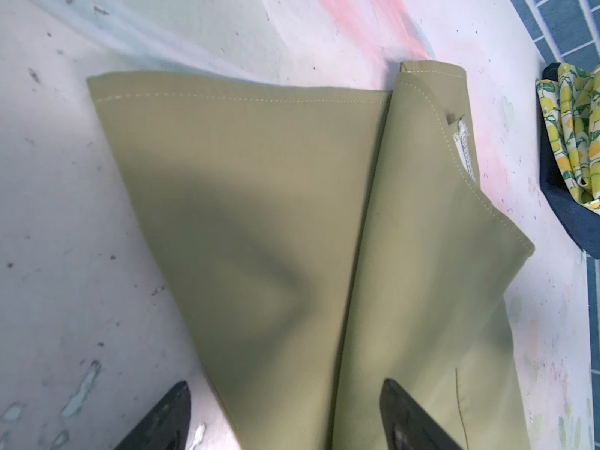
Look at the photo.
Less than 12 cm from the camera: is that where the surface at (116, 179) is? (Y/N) Y
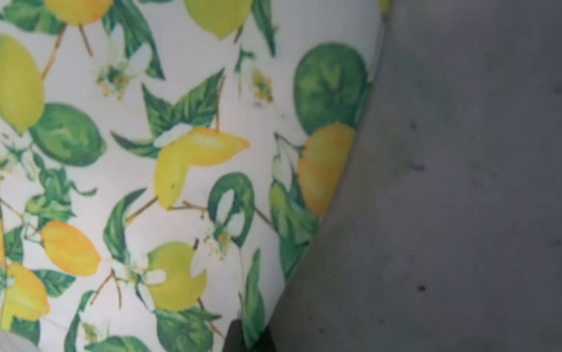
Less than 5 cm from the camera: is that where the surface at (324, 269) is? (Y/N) N
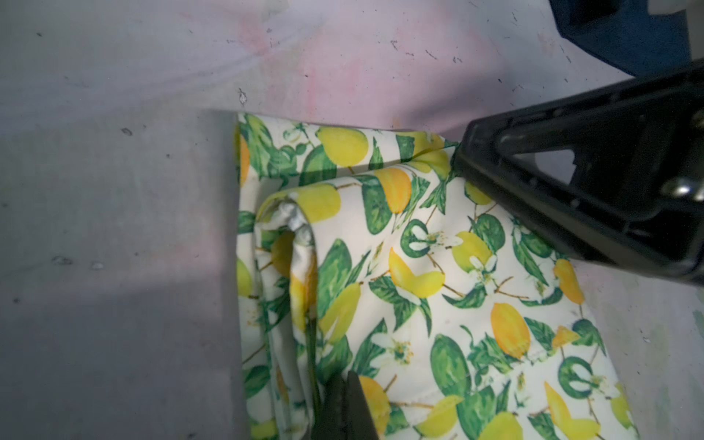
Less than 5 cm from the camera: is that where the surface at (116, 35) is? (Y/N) N
